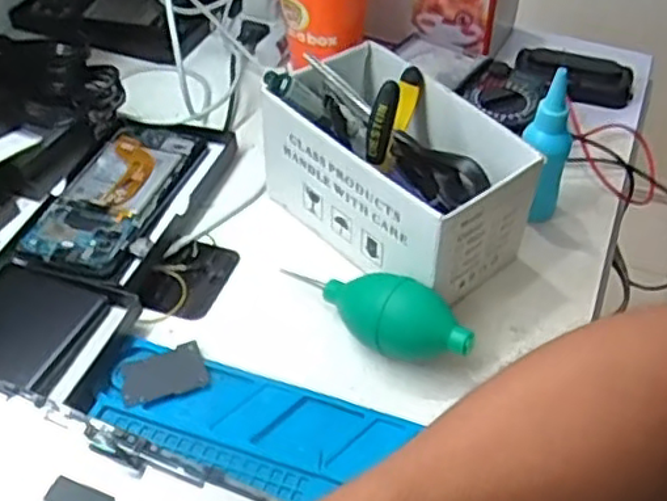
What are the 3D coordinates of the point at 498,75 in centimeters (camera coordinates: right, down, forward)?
(14.2, -15.0, 64.5)

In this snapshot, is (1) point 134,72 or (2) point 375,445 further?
(1) point 134,72

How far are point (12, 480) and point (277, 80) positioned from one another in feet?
0.950

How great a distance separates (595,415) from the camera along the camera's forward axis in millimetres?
309

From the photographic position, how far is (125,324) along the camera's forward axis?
1.641ft

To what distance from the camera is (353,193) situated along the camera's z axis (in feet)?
1.632

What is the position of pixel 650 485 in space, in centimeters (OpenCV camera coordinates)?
(13.9, 10.4, 32.5)

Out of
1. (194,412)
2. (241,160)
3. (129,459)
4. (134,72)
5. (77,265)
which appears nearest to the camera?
(129,459)

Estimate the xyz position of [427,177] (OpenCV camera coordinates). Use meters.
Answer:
(0.063, -0.049, 0.507)

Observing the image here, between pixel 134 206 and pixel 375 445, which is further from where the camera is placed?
pixel 134 206

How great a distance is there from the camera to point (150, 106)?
0.720 m

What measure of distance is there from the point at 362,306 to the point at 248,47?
37.4 centimetres

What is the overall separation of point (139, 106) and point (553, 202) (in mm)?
390

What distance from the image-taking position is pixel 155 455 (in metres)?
0.419

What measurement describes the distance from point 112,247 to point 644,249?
127.1 centimetres

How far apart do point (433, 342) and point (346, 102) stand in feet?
0.619

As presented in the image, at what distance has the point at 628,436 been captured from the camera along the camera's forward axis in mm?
309

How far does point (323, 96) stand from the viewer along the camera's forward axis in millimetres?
547

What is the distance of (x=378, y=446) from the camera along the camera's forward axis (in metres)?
0.435

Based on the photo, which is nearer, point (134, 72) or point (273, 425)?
point (273, 425)

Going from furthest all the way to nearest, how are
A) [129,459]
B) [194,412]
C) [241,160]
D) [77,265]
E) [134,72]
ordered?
[134,72], [241,160], [77,265], [194,412], [129,459]

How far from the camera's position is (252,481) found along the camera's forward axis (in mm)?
428

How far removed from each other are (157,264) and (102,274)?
3.7 centimetres
